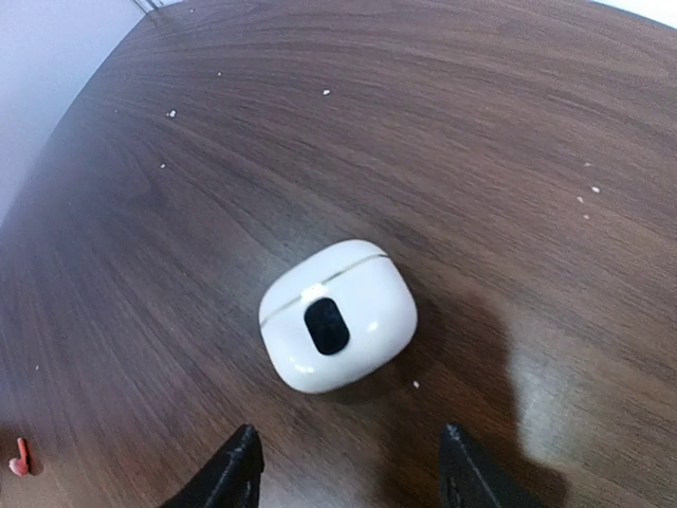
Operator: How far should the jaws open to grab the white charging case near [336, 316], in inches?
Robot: About 2.0 inches.
